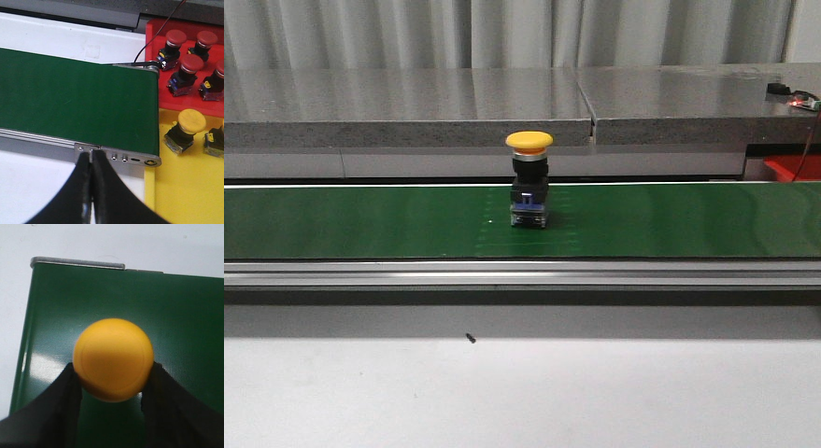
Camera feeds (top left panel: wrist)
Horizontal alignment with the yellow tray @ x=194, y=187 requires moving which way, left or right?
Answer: right
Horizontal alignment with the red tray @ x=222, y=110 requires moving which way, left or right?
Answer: right
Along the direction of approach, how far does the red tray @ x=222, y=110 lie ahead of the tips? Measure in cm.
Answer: 28.9 centimetres
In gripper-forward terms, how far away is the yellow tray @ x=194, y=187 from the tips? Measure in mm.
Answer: 172 millimetres
